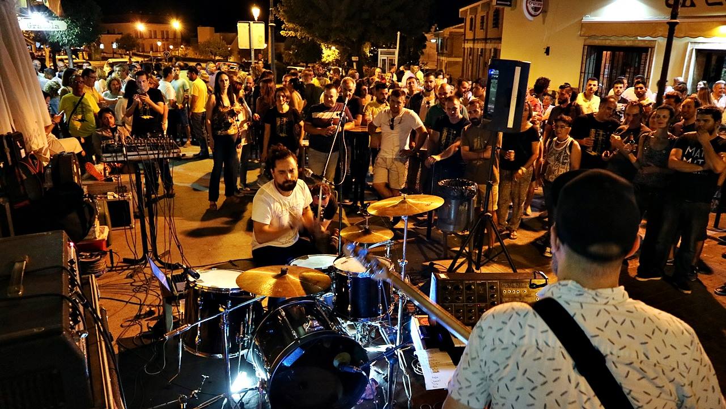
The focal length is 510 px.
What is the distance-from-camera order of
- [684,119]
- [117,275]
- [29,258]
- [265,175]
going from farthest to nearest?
1. [265,175]
2. [684,119]
3. [117,275]
4. [29,258]

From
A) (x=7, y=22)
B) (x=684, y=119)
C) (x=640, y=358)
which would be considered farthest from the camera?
(x=684, y=119)

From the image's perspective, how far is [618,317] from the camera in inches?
55.7

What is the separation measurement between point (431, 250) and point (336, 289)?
3.04 metres

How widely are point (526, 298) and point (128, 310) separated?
3872 mm

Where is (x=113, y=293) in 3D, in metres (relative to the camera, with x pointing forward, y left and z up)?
(5.53, 2.70, -0.96)

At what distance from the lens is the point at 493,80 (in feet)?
17.3

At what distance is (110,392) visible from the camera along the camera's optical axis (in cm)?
254

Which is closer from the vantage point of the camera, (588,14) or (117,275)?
(117,275)

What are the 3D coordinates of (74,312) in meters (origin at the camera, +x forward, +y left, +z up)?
(2.43, 1.37, -0.51)

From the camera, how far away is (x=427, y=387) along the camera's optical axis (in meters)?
3.65

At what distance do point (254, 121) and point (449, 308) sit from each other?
642 centimetres

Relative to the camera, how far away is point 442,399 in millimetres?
3729

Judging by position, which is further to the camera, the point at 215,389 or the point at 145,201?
the point at 145,201

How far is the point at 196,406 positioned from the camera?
3.82 m

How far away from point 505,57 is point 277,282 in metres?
18.3

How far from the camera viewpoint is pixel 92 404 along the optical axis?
2238 mm

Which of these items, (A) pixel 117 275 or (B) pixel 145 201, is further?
(B) pixel 145 201

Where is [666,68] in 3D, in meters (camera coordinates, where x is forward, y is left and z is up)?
(7.89, -4.69, 2.10)

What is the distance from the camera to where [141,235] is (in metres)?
6.02

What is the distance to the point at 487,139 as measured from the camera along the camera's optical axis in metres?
6.60

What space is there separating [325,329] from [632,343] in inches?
88.5

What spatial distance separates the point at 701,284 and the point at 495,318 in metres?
5.75
